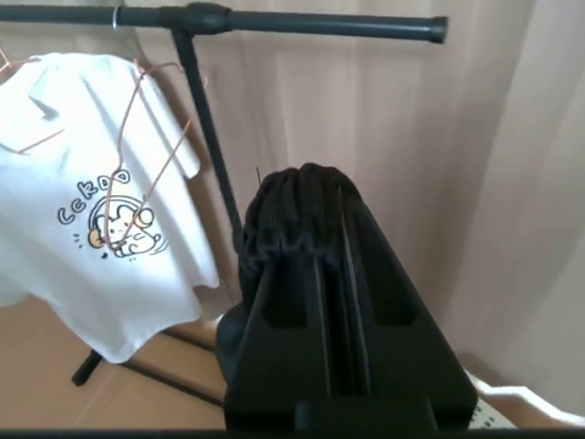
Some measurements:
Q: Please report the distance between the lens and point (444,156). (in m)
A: About 0.752 m.
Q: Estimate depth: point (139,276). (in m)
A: About 1.039 m.
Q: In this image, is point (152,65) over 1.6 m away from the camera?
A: Nope.
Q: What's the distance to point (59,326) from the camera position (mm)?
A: About 1633 mm.
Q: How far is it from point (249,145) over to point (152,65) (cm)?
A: About 27.2 cm.
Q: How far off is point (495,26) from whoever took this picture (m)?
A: About 0.563 m.
